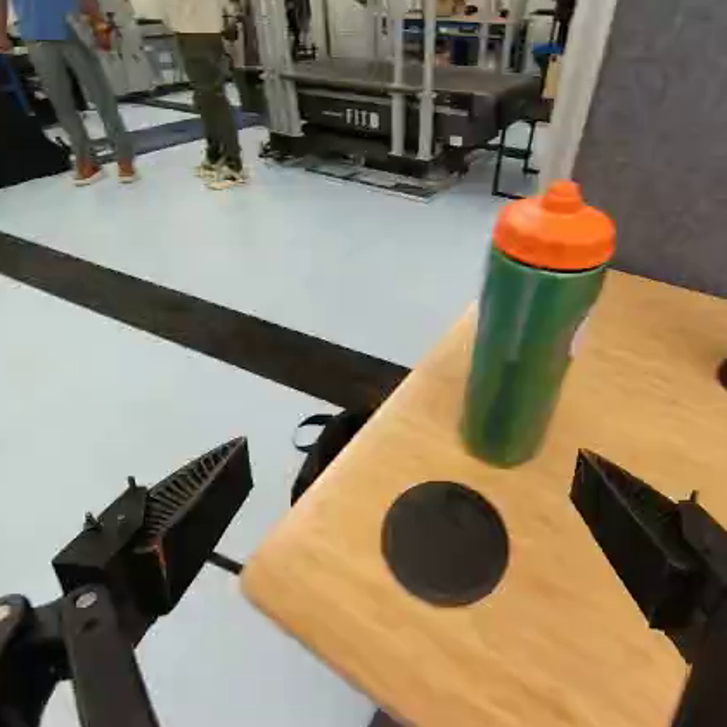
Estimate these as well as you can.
**Edge to edge, how wide is the green bottle?
A: 1.5 in
B: 2.5 in**
B

**How wide is the flat black disc, so I know how far to open the claw?
A: 3.5 in
B: 1.6 in**
A

**closest to cam between the green bottle and the wooden table?
A: the green bottle
B: the wooden table**
A

**Guess how far the flat black disc is from the lens.
A: 5.4 in
B: 24.2 in
C: 2.5 in
D: 11.4 in**
D

